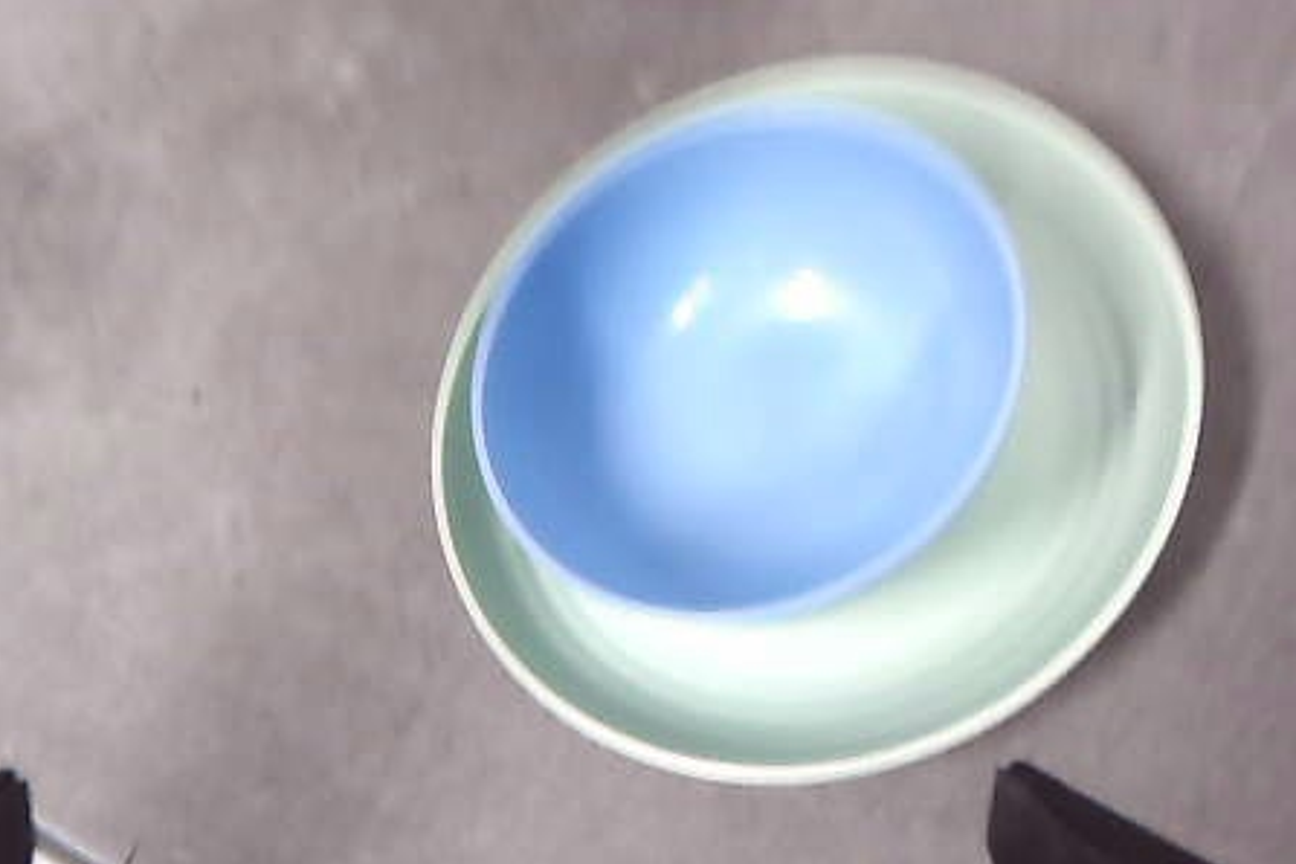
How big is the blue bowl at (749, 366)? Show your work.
Actual span ≈ 13.4 cm
Edge pixels: (476, 358), (1022, 358)
Span in the image = 1022 - 476 = 546 px
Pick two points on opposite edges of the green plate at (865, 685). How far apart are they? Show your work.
Actual span ≈ 19.8 cm
Edge pixels: (436, 420), (1198, 420)
Span in the image = 1198 - 436 = 762 px
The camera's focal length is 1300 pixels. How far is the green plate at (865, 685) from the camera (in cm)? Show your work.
Depth = focal length × actual span / span in the image = 1300 × 19.8 / 762 = 33.8 cm
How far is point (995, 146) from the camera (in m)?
0.347
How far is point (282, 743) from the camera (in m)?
0.400
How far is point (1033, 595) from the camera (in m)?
0.314
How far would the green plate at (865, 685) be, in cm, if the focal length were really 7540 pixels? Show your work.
Depth = focal length × actual span / span in the image = 7540 × 19.8 / 762 = 195.9 cm
